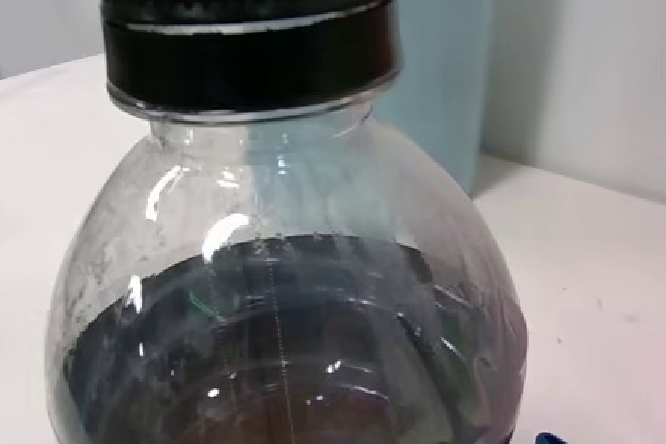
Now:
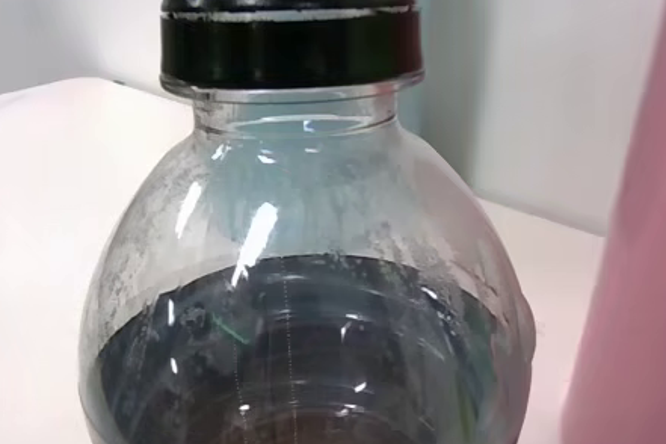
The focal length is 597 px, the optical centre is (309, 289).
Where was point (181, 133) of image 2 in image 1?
hidden
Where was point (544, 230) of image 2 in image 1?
[623, 205]
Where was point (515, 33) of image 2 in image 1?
out of view
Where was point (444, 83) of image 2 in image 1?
[508, 45]
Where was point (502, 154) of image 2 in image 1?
[573, 123]
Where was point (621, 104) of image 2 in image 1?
out of view
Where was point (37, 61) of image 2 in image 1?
[61, 38]
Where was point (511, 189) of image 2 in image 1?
[582, 161]
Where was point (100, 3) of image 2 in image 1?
out of view
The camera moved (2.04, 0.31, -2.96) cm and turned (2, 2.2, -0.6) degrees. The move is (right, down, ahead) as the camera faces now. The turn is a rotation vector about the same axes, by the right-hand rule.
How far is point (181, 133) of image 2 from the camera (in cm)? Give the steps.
In image 1: hidden, so can't triangulate
Depth by eye ≈ 58.3 cm
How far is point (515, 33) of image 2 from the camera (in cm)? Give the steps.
In image 1: out of view, so can't triangulate
Depth by eye ≈ 38.0 cm
